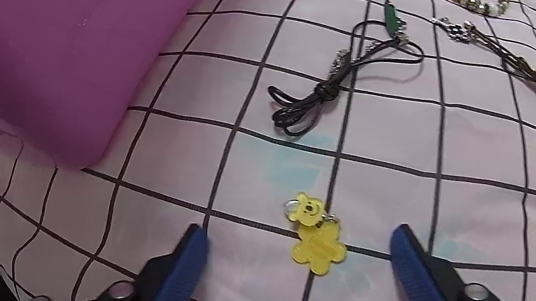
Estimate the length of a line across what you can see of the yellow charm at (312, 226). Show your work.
Physical span ~ 3.2 cm
Edge pixels: (303, 192), (325, 274)
Span in the image = sqrt((325 - 303)**2 + (274 - 192)**2) = 85 px
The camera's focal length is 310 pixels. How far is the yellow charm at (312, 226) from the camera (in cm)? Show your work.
Distance = focal length * physical span / span in the image = 310 * 3.2 / 85 = 11.7 cm
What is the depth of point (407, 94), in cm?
14.7
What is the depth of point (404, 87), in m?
0.149
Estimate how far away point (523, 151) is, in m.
0.127
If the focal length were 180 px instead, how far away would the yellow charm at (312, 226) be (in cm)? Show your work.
Distance = focal length * physical span / span in the image = 180 * 3.2 / 85 = 6.8 cm
